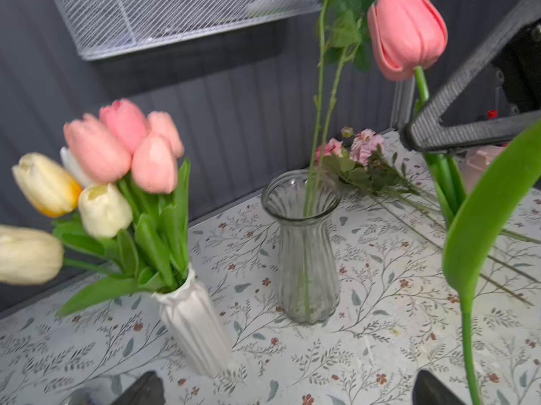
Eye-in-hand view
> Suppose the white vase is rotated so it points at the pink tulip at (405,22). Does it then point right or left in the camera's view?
Right
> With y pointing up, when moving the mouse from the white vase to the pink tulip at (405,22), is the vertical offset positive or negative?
Positive
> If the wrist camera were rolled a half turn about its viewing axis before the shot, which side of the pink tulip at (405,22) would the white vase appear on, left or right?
Right
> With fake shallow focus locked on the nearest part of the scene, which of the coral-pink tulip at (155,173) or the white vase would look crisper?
The coral-pink tulip
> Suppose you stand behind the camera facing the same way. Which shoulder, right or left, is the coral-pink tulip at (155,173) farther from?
Right
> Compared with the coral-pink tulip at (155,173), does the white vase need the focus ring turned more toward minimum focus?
No
